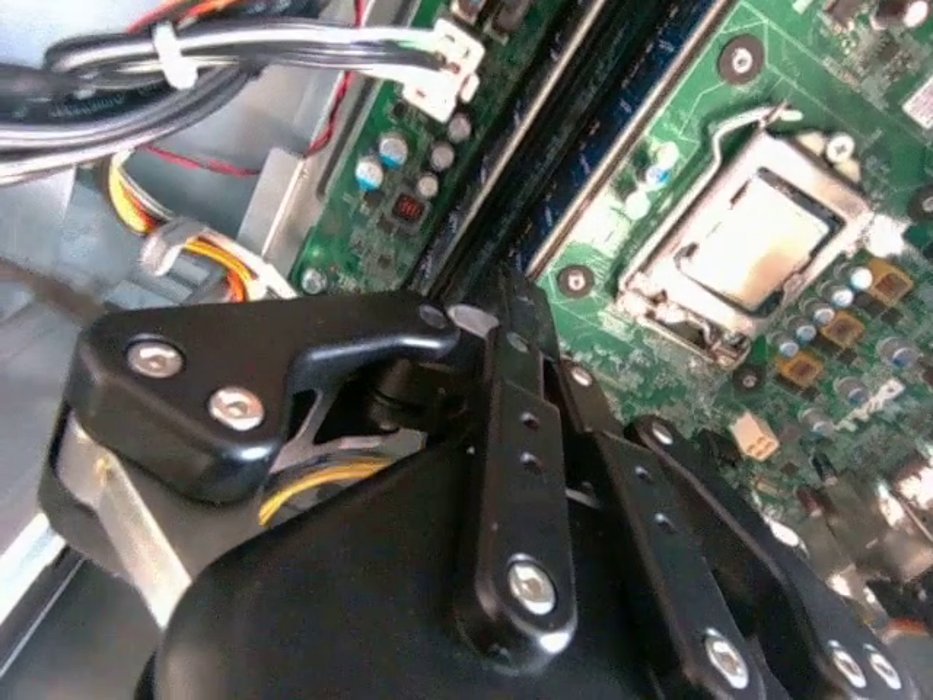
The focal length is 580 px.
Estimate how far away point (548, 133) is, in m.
0.16
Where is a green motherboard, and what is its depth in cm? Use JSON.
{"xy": [368, 239], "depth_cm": 18.2}
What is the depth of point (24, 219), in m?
0.14
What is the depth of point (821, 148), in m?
0.16
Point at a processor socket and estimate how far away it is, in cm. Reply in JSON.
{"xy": [736, 254], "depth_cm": 17.5}
